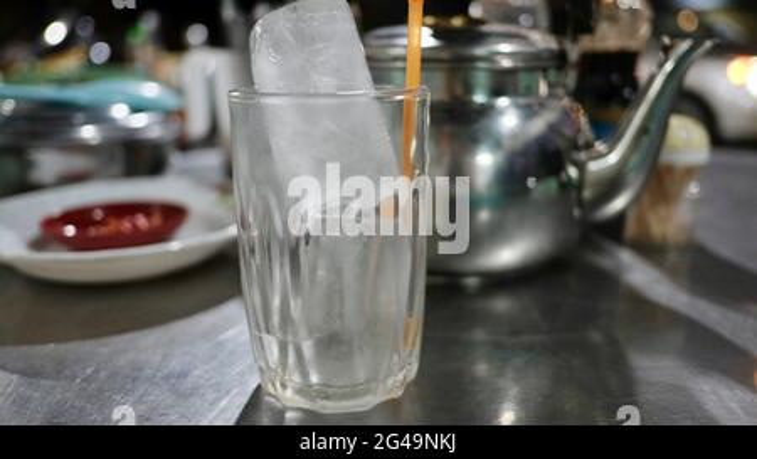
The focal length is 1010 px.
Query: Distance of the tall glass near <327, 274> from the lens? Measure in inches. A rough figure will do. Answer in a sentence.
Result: The tall glass near <327, 274> has a depth from the camera of 17 in.
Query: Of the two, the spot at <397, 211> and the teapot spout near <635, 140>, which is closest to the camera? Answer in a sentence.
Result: Of the spot at <397, 211> and the teapot spout near <635, 140>, the shallower in depth is the spot at <397, 211>.
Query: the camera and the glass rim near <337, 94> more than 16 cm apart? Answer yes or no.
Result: yes
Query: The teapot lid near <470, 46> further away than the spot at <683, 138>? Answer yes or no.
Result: no
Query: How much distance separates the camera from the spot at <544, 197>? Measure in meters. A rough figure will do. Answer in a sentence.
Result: The spot at <544, 197> has a depth from the camera of 0.52 m.
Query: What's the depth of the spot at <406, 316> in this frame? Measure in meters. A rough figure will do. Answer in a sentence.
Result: The spot at <406, 316> lies at roughly 0.43 m from the camera.
